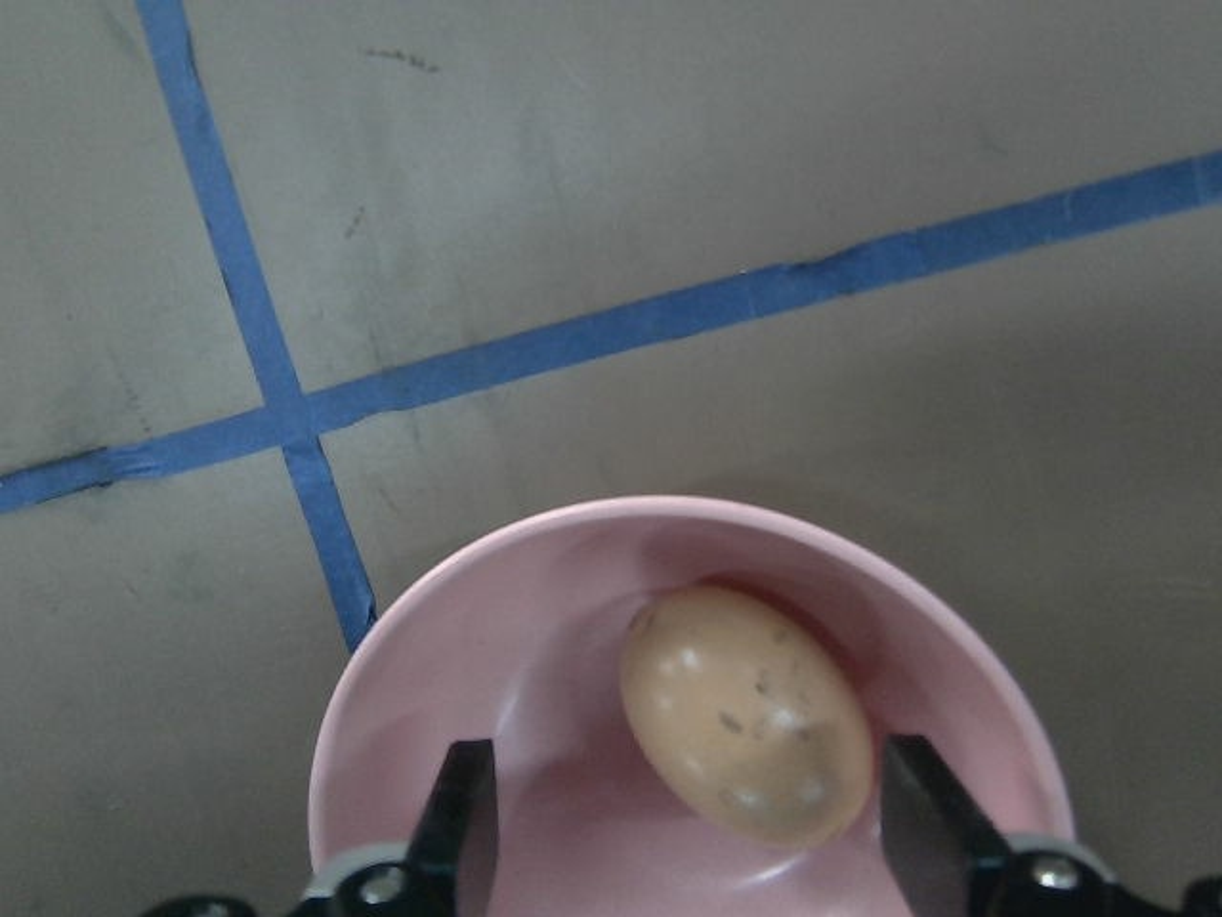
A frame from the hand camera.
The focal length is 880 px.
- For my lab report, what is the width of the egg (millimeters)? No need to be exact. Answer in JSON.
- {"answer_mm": 41}
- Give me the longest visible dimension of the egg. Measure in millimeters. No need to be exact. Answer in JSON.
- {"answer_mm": 58}
